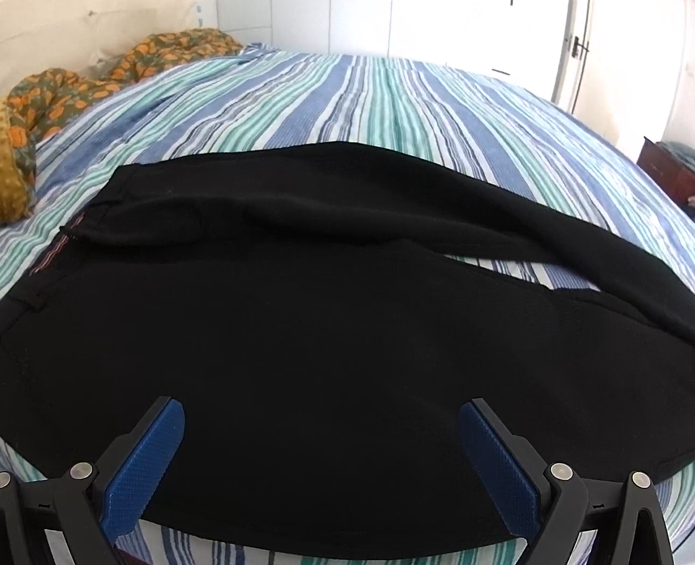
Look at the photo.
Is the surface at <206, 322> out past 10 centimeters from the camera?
Yes.
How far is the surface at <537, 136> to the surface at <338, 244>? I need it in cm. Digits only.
63.0
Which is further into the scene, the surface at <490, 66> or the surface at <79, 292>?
surface at <490, 66>
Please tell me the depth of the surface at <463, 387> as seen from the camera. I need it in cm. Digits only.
16.9
